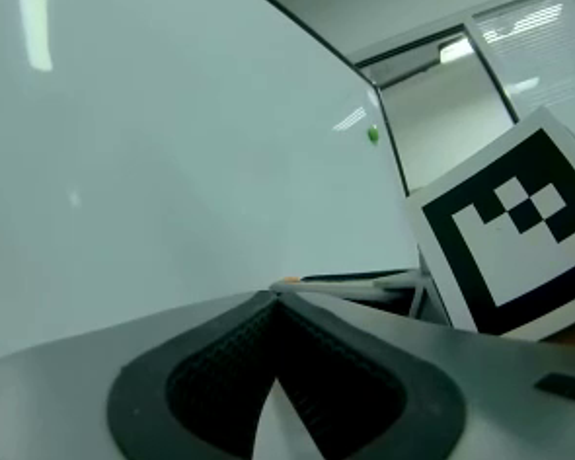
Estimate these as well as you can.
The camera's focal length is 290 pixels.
The distance between the lens and the spot at x=90, y=305 is 13.4 centimetres.
The camera's distance to the spot at x=268, y=129 comes out to 26.8 centimetres.
The spot at x=133, y=82 lies at roughly 16.7 centimetres from the camera.
Measured from the camera, the spot at x=75, y=197 is 13.4 centimetres away.
The spot at x=160, y=186 sits 17.5 centimetres from the camera.
In the comparison between the spot at x=238, y=287 and the spot at x=344, y=18, the closer to the camera is the spot at x=238, y=287.
The distance from the spot at x=75, y=197 to the spot at x=238, y=287 is 11.9 centimetres.
